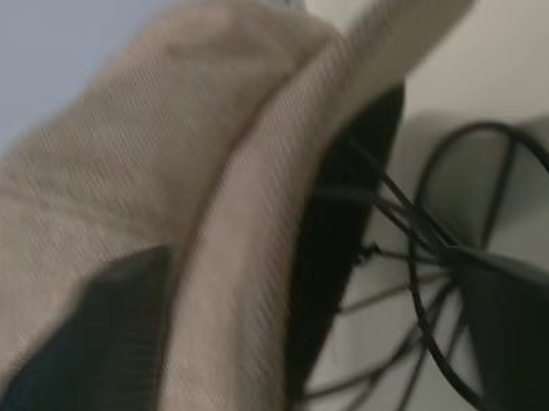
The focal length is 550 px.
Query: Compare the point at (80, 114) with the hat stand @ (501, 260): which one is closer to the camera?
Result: The hat stand @ (501, 260).
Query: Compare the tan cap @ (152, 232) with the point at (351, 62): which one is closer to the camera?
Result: The point at (351, 62).
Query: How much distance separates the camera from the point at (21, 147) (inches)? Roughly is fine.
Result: Maybe 5 inches.
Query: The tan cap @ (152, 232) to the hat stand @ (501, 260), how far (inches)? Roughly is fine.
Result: Estimated: 3 inches.
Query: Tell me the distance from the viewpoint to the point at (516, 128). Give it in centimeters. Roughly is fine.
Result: Roughly 22 centimeters.
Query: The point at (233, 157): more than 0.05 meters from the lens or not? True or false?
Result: true
